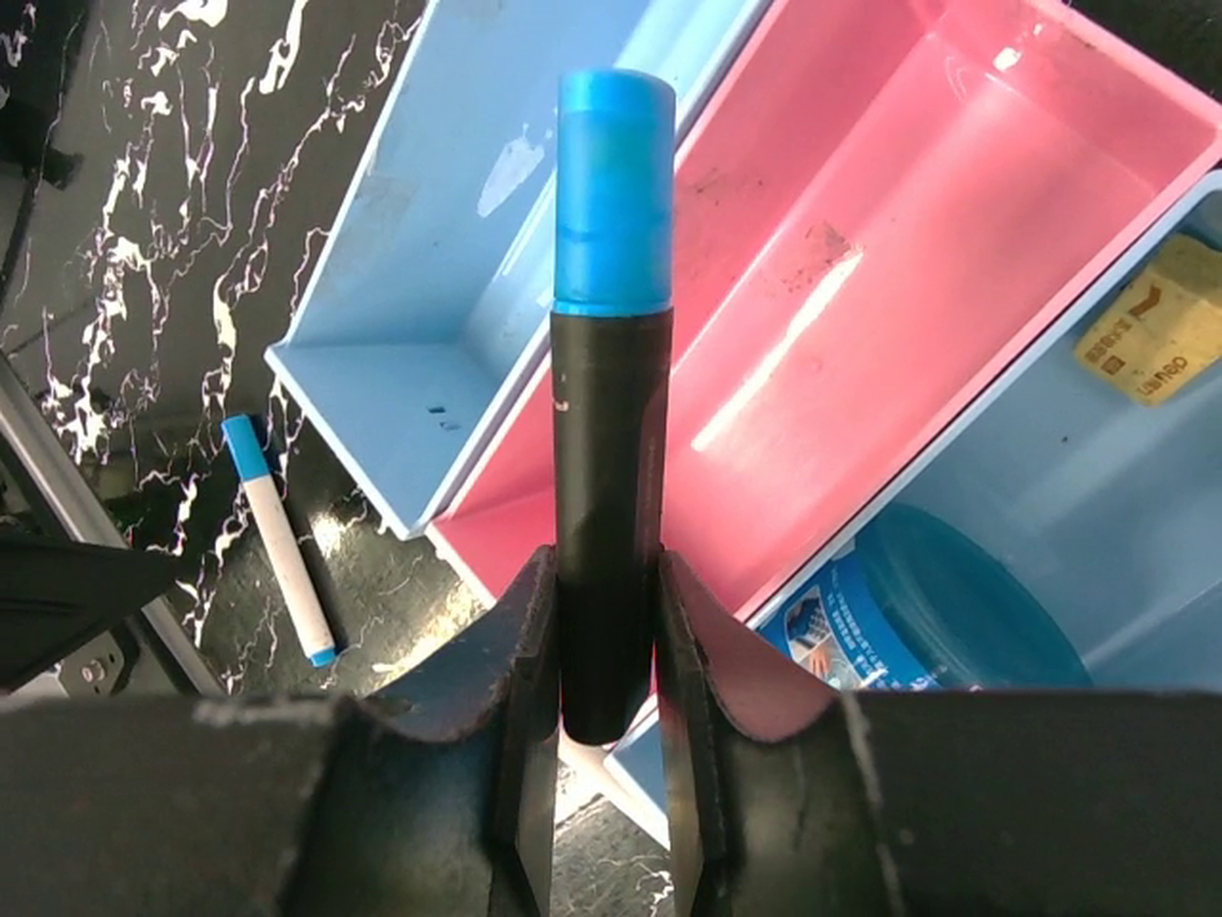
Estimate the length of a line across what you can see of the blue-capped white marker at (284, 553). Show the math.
True size ≈ 12.3 cm
Edges: (233, 416), (325, 663)
Size in pixels = √((325 - 233)² + (663 - 416)²) = 264 px
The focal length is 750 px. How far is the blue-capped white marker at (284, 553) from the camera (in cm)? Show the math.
Depth = focal length · true size / size in pixels = 750 · 12.3 / 264 = 34.9 cm
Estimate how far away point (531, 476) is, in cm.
21.6
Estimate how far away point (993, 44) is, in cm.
15.8
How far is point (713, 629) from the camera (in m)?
0.100
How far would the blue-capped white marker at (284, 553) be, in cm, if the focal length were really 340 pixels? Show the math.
Depth = focal length · true size / size in pixels = 340 · 12.3 / 264 = 15.8 cm
